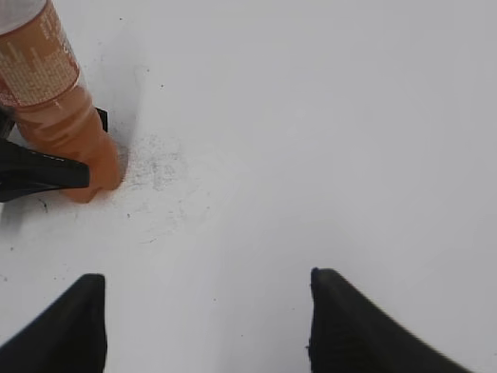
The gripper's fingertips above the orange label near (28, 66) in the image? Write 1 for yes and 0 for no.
0
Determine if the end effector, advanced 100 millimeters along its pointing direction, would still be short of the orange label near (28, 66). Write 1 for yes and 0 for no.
1
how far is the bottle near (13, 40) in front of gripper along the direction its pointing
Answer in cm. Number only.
17.6
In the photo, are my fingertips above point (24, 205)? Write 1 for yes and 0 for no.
0
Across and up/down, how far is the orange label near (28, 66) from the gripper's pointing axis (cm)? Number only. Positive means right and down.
[-10.1, -3.7]
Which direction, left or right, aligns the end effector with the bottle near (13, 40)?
left
